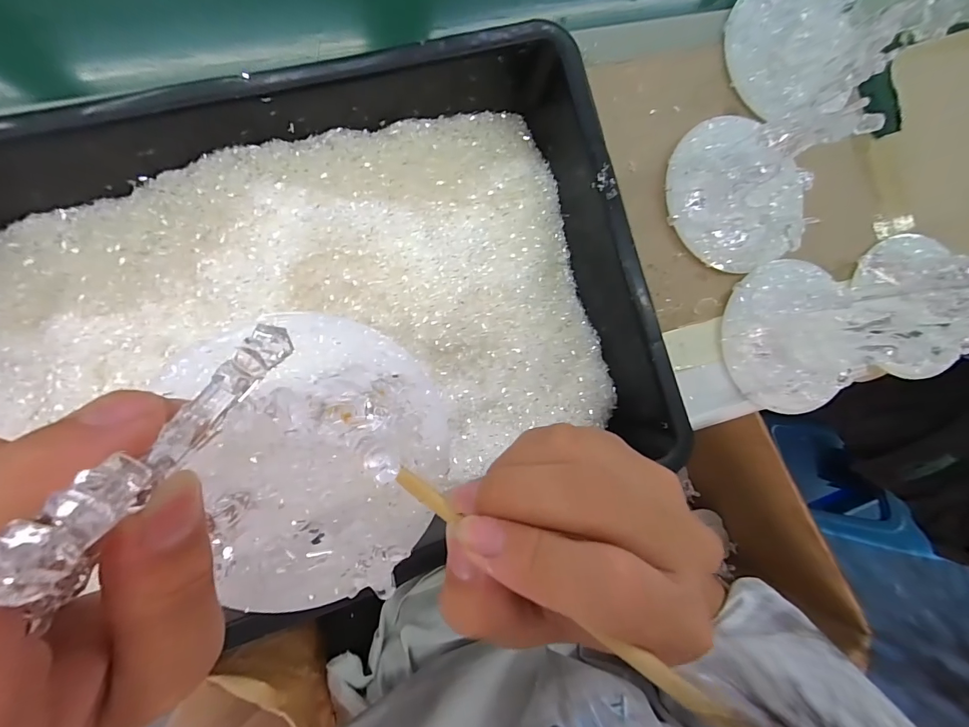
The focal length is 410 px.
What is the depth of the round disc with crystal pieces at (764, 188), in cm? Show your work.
Opposite edges: (691, 129), (880, 127)
Actual size ~ 14.4 cm
Apparent size = sqrt((880 - 691)**2 + (129 - 127)**2) = 189 px
Distance = focal length * actual size / apparent size = 410 * 14.4 / 189 = 31.2 cm
